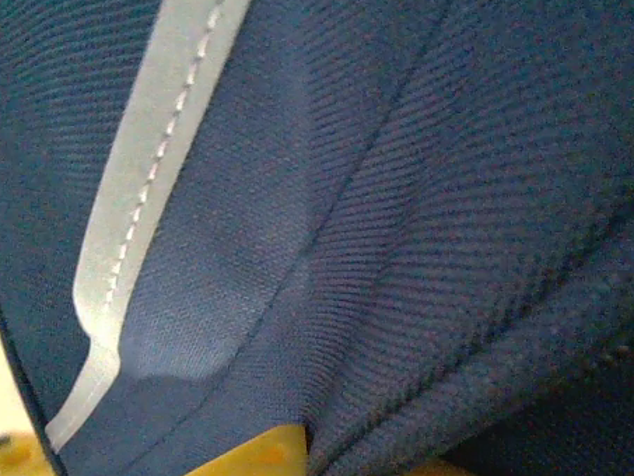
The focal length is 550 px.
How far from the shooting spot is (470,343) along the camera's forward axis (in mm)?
58

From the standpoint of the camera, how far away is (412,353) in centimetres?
6.3

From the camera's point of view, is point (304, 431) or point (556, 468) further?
point (304, 431)

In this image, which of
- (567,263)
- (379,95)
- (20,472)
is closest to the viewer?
(567,263)

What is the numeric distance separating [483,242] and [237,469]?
4.7 cm

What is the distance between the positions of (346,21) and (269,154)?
25mm

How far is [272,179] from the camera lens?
0.301 feet

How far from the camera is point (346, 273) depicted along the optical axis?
8.2 centimetres

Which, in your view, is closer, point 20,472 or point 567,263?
point 567,263

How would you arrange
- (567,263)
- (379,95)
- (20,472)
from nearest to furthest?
(567,263) < (379,95) < (20,472)

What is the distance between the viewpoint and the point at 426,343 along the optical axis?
0.06m

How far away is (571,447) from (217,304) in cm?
6.7

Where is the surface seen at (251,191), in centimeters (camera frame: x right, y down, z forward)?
(-1.1, -0.8, 9.5)

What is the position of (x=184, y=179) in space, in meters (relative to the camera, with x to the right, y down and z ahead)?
(-0.025, -0.011, 0.104)

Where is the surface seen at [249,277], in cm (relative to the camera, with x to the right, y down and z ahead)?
(-1.2, 0.7, 10.1)

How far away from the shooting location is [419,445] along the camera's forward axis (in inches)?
2.47

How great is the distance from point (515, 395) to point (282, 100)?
0.180ft

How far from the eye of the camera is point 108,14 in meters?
0.10

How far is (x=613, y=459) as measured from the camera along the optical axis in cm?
6.6

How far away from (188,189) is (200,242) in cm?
1.0

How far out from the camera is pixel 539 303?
5.3 cm

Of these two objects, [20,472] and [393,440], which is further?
[20,472]

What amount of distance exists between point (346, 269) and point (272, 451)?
0.03 metres
